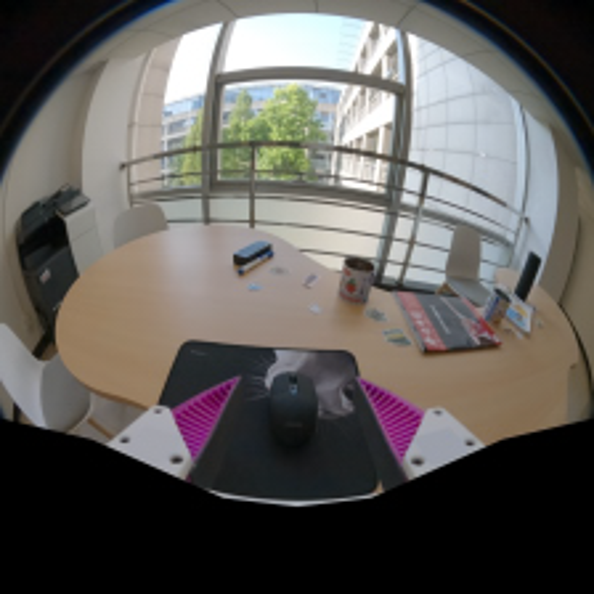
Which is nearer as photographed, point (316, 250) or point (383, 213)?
point (383, 213)

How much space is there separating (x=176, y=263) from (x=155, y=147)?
1.890 m

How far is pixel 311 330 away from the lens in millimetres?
432

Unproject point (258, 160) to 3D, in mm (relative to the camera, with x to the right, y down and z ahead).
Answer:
(-292, -1020, 1514)

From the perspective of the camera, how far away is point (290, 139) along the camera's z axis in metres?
1.461

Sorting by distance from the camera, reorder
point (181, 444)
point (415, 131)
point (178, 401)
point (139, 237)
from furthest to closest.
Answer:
point (415, 131) > point (139, 237) > point (178, 401) > point (181, 444)

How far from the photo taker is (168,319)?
420 millimetres

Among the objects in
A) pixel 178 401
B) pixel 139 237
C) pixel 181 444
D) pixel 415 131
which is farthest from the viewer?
pixel 415 131

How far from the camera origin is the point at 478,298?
113.4 centimetres

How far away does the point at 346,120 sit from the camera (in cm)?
133.6

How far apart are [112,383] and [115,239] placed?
43.91 inches

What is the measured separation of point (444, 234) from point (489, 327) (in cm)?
151.5

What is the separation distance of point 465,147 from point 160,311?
2426 mm

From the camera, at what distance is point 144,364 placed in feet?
1.052

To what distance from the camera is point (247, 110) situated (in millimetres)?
1340

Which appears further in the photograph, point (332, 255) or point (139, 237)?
point (332, 255)

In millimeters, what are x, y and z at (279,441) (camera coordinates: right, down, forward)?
(-22, 179, 245)

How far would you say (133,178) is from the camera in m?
1.611

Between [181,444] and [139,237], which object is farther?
[139,237]

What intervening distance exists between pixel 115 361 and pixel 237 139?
1.809 m

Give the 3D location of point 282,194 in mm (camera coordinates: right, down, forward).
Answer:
(-115, -781, 1669)

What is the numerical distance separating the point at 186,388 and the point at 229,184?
178.4 centimetres

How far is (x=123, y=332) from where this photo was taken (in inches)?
14.55
